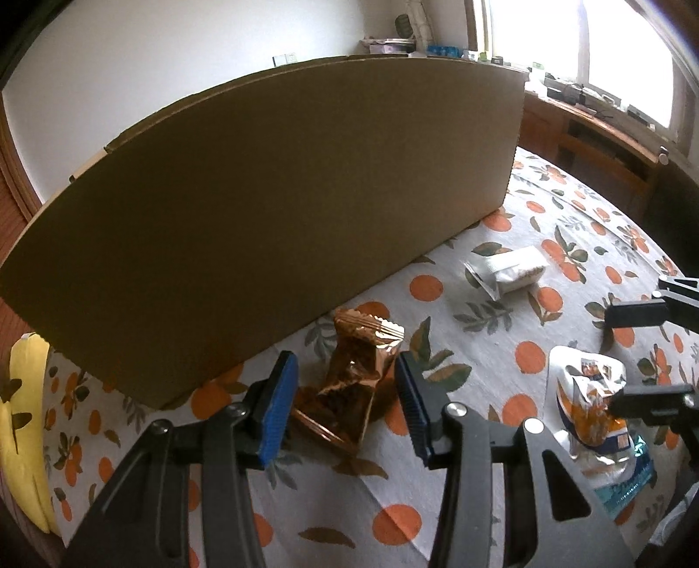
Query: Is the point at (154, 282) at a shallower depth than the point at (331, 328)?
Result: yes
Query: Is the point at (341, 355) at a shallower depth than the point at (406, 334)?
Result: yes
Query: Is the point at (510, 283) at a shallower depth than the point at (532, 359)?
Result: no
